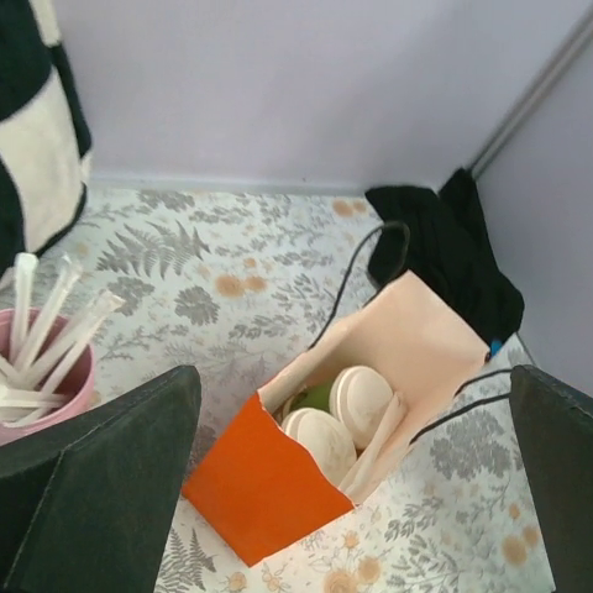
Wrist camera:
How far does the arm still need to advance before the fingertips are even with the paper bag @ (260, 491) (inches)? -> 3.2 in
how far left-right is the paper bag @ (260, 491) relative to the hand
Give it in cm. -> Left 8.6 cm
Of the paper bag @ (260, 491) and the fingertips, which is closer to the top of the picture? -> The fingertips
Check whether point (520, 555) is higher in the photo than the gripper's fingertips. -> No
